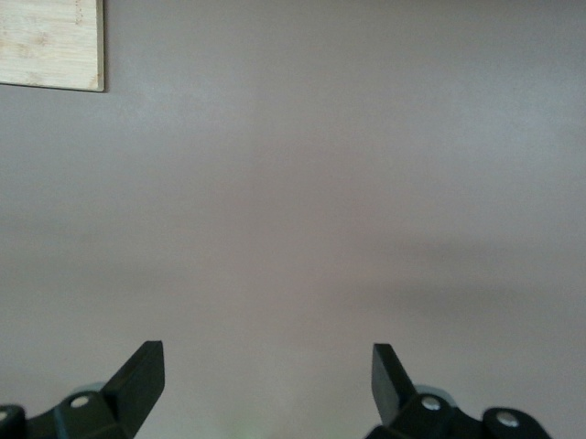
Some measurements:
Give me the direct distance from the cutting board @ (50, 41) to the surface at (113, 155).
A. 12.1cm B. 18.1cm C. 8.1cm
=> B.
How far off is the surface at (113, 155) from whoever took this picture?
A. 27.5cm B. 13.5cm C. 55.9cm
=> C.
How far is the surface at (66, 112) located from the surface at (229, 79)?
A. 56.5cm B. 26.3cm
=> B.
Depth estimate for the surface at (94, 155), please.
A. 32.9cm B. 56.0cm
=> B.
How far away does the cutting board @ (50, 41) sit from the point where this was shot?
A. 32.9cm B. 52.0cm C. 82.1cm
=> B.
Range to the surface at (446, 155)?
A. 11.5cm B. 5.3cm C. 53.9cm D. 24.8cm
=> C.
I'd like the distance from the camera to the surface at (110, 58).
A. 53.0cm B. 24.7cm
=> A.
